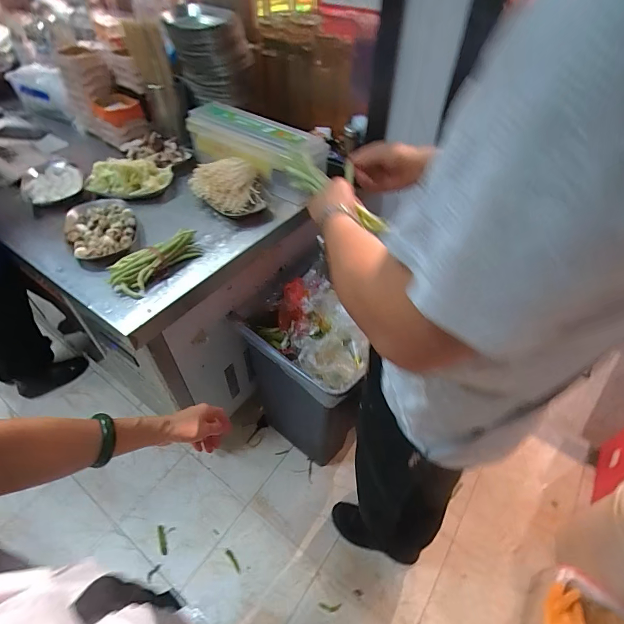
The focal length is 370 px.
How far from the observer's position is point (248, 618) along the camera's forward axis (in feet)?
3.432

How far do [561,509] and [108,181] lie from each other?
1.746 meters

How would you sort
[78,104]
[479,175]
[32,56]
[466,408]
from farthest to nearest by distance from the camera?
[32,56] > [78,104] > [466,408] > [479,175]

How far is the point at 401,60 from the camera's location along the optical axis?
100.2 cm

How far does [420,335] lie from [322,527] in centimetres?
113.7

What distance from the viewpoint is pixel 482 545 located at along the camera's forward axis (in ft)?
3.859

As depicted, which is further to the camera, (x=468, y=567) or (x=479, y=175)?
(x=468, y=567)

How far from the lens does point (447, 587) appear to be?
43.62 inches

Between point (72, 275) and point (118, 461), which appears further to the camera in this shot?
point (118, 461)

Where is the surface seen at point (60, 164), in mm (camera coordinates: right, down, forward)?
(-735, -431, 1076)

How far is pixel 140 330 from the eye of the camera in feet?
2.406

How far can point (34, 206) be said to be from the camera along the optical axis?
0.985 meters

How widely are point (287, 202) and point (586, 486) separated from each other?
1381mm

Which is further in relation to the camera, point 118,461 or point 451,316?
point 118,461

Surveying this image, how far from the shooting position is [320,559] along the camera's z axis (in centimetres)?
114.9

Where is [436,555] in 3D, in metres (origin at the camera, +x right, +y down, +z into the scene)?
(0.391, 0.766, 1.157)

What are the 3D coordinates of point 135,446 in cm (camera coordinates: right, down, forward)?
(-23.6, 18.0, 49.2)

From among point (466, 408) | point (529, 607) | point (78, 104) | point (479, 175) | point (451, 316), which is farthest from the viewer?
point (78, 104)

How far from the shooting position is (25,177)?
1040 mm

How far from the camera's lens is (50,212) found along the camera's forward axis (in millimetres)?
977

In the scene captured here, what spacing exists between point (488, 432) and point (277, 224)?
74.4 centimetres

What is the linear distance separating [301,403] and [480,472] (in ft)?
2.238

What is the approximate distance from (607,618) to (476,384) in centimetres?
96.6
